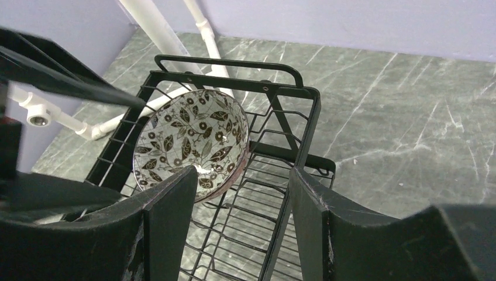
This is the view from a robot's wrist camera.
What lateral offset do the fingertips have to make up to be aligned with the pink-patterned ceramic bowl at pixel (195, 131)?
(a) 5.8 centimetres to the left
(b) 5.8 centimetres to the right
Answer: (a)
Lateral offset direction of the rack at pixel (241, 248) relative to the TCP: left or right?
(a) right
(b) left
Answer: (b)
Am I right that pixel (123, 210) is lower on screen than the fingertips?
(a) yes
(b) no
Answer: (a)
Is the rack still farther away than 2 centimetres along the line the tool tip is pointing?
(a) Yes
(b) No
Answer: (a)
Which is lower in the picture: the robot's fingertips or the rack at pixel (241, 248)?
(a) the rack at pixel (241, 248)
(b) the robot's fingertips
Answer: (a)
